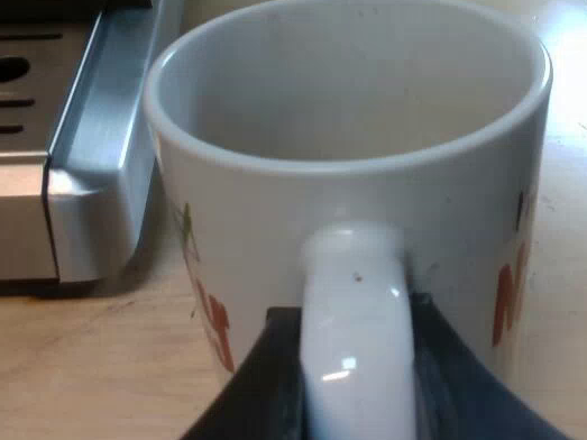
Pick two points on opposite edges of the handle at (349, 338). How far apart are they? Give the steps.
Real size ≈ 1.5 cm
Edges: (301, 340), (412, 337)
Apparent size = √((412 − 301)² + (340 − 337)²) = 111 px
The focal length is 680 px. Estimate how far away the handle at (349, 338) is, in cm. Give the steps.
Depth = focal length × real size ÷ apparent size = 680 × 1.5 ÷ 111 = 9.2 cm
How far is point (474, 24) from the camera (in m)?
0.162
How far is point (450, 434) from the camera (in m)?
0.073
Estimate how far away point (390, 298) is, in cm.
10.2
